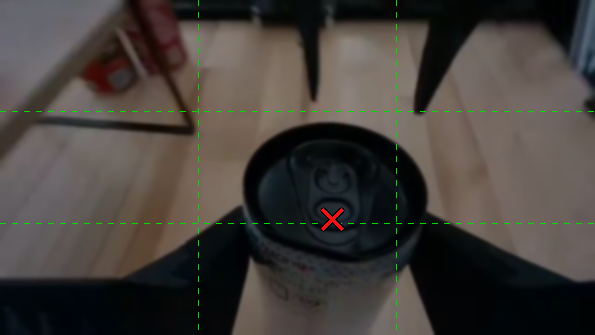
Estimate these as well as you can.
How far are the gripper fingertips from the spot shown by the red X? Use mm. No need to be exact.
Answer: 28mm
